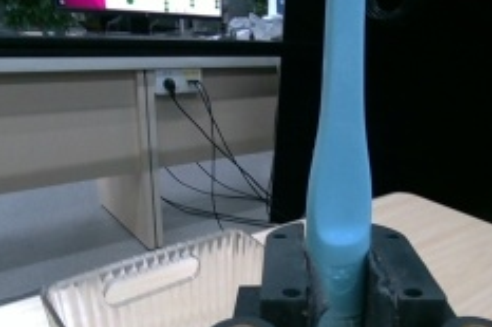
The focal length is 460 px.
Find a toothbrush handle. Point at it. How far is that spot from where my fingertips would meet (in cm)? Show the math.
Where the fingertips would meet: pixel (334, 260), depth ≈ 11.4 cm
Toothbrush handle: pixel (334, 262), depth ≈ 9.1 cm
Forward = object depth - fingertip depth = 9.1 - 11.4 = -2.3 cm
Right of the fingertips ≈ -0.2 cm
Down from the fingertips ≈ -0.1 cm
Total distance = sqrt(forward^2 + right^2 + down^2) = sqrt((-2.3)^2 + (-0.2)^2 + (-0.1)^2) = 2.3 cm
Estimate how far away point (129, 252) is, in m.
1.756
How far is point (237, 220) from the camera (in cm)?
194.9
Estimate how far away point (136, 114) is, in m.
1.511
